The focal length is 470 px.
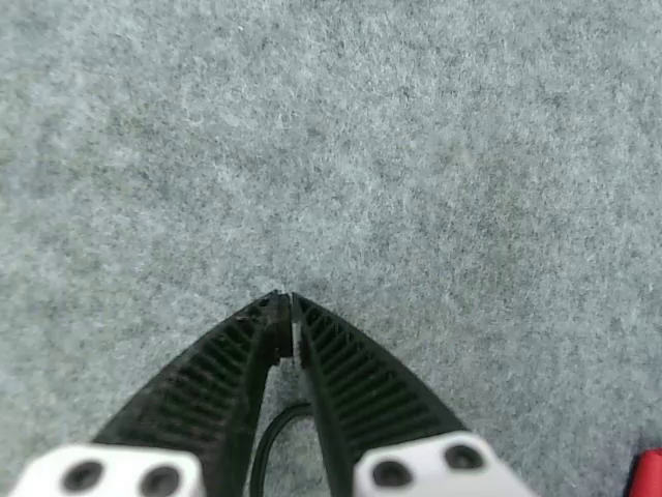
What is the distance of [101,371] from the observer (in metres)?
0.132

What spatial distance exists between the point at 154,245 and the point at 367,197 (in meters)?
0.067

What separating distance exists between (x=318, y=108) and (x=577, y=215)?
0.317ft

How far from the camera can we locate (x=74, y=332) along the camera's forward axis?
0.434 feet

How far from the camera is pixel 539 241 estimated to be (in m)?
0.160

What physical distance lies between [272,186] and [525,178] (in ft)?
0.283

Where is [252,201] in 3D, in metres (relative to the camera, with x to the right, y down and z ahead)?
(-0.022, -0.012, 0.145)

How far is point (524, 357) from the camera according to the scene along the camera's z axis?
0.157m

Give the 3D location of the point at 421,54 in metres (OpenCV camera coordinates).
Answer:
(0.032, -0.062, 0.158)

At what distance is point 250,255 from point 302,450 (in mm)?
62

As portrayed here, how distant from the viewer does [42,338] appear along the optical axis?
0.428ft

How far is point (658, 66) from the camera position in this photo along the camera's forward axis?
0.556ft

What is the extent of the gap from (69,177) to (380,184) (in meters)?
0.093

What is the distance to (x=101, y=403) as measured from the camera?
13.1cm

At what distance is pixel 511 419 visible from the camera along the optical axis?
15.6 centimetres

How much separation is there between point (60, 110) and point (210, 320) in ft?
0.247

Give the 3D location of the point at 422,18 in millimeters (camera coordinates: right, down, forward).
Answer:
(33, -75, 159)

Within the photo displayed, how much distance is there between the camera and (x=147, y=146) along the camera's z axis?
0.464 feet
